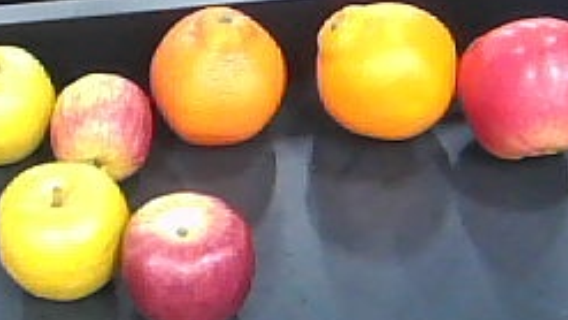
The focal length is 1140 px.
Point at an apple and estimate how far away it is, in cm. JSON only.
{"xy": [185, 242], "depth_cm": 62.9}
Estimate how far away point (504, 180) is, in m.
0.747
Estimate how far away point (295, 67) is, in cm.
82.4
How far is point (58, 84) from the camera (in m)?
0.824
